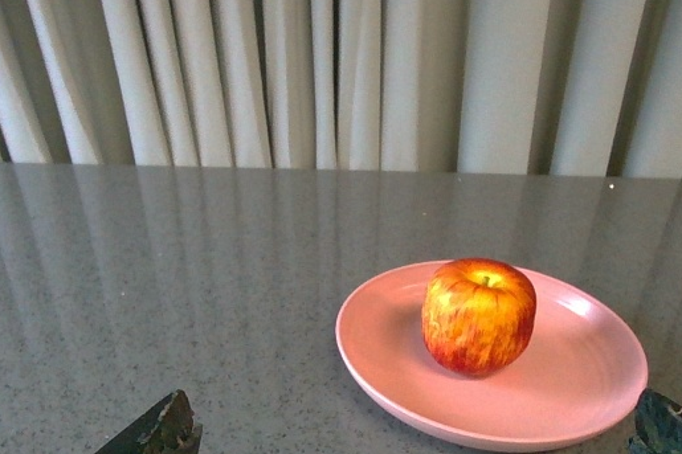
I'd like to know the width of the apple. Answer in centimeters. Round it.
7cm.
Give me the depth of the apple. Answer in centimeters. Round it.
30cm.
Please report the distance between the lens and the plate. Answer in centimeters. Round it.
33cm.
